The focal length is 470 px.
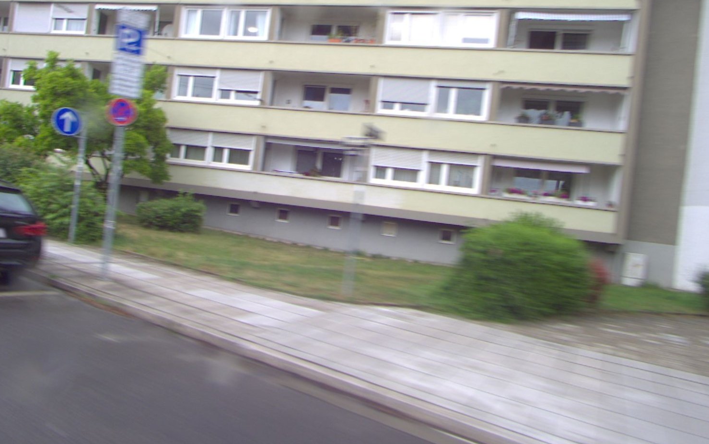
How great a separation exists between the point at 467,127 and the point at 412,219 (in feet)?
13.1

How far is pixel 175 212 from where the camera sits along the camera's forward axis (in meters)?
16.0

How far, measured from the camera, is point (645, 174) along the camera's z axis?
1831 centimetres

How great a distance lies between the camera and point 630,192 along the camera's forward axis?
1768 centimetres

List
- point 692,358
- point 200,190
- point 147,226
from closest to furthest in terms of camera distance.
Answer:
point 692,358 → point 147,226 → point 200,190

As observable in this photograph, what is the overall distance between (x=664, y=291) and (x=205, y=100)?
19.0m

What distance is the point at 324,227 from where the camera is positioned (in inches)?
801

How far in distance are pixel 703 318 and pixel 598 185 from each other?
342 inches

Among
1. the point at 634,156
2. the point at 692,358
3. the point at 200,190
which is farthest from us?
the point at 200,190

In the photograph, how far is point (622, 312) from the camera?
10634 millimetres

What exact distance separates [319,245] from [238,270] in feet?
35.9

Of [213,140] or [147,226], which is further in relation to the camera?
[213,140]

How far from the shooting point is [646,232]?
60.0 ft

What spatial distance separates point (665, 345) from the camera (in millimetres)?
7848

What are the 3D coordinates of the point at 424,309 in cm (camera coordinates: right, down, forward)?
(117, 143, 815)

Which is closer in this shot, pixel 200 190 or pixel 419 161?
pixel 419 161

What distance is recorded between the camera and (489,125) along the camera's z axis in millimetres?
18575

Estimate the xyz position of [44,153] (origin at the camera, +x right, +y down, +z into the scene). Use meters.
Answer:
(-9.27, -1.97, 13.47)

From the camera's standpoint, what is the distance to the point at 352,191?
19443mm

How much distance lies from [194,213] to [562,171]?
1370 centimetres

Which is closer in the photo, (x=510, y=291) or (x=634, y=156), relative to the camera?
(x=510, y=291)

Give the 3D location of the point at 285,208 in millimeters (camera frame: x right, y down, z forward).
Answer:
(-3038, -570, 20687)

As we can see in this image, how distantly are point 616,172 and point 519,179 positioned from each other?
3.43 meters
